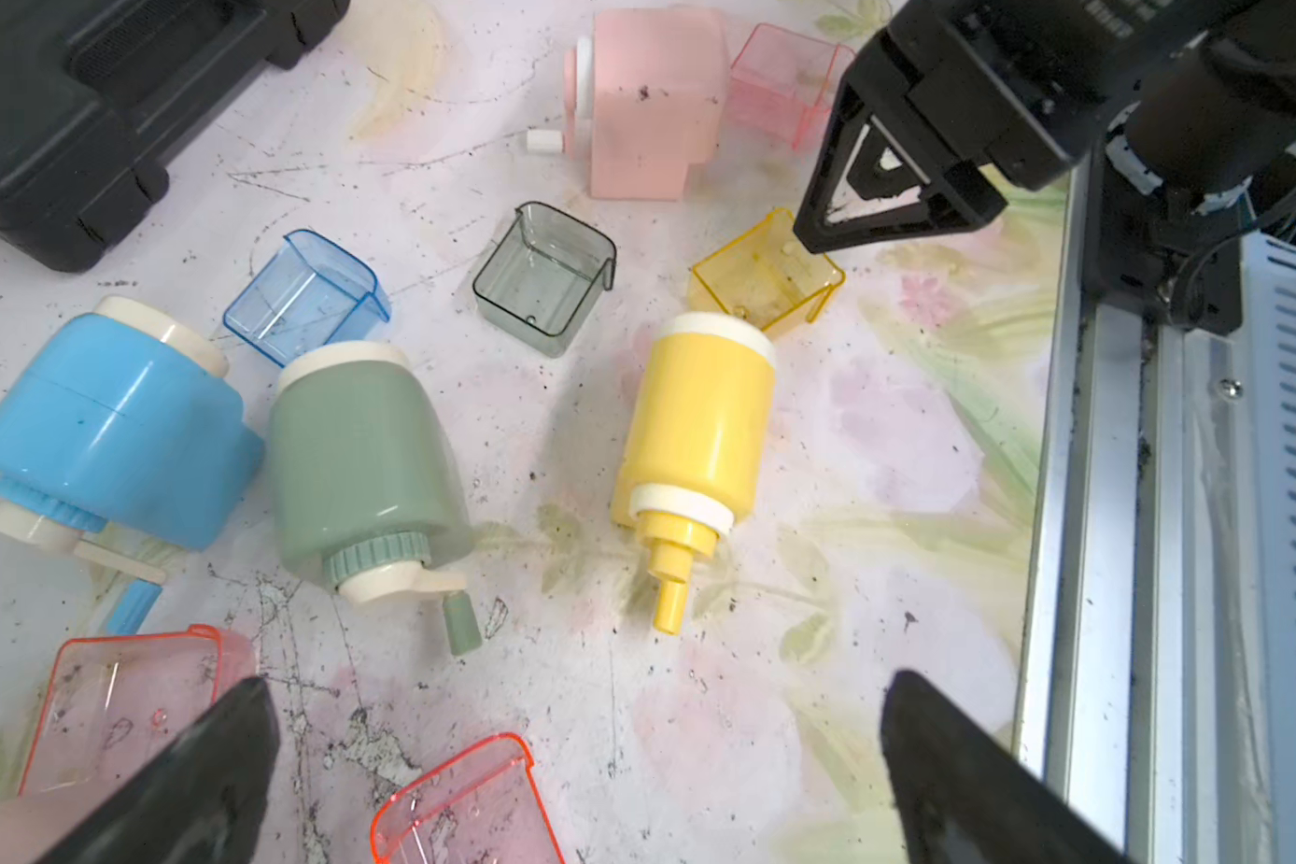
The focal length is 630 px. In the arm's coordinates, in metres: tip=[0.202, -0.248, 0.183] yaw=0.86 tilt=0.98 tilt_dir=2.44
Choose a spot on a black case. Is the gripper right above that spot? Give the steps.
Black case: pixel (35, 37)
Where the gripper would land: (582, 721)
Offset right in the image ≈ -0.264 m
Offset up in the image ≈ 0.269 m
Image right, in the arm's axes = (cos(yaw), sin(yaw)) = (cos(0.86), sin(0.86)) = (0.652, 0.758)
Image up, in the arm's axes = (-sin(yaw), cos(yaw)) = (-0.758, 0.652)
Move = offset right × image right + offset up × image up = -0.264 × (0.652, 0.758) + 0.269 × (-0.758, 0.652) = (-0.376, -0.025) m
Goal = tip + move = (0.202, -0.248) + (-0.376, -0.025) = (-0.174, -0.273) m
Length of the move = √((-0.376)² + (-0.025)²) = 0.377 m
Lined up (within 0.02 m)? 0.377 ≥ 0.02, so no
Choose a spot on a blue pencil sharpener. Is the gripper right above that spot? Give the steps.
Blue pencil sharpener: pixel (116, 434)
Where the gripper would land: (582, 721)
Offset right in the image ≈ -0.155 m
Offset up in the image ≈ 0.078 m
Image right, in the arm's axes = (cos(yaw), sin(yaw)) = (cos(0.86), sin(0.86)) = (0.652, 0.758)
Image up, in the arm's axes = (-sin(yaw), cos(yaw)) = (-0.758, 0.652)
Move = offset right × image right + offset up × image up = -0.155 × (0.652, 0.758) + 0.078 × (-0.758, 0.652) = (-0.160, -0.067) m
Goal = tip + move = (0.202, -0.248) + (-0.160, -0.067) = (0.042, -0.315) m
Length of the move = √((-0.160)² + (-0.067)²) = 0.173 m
Lined up (within 0.02 m)? 0.173 ≥ 0.02, so no
